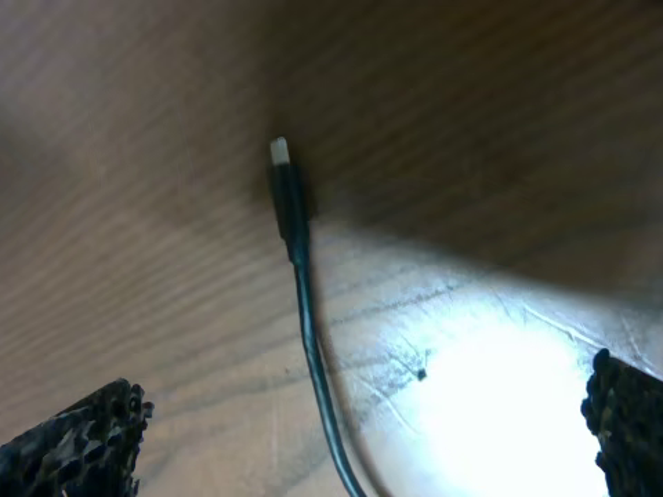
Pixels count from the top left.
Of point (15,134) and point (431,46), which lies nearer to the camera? Point (431,46)
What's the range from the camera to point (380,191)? 12.9cm
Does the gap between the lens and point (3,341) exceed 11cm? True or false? True
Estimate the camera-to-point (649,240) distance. 11.2cm
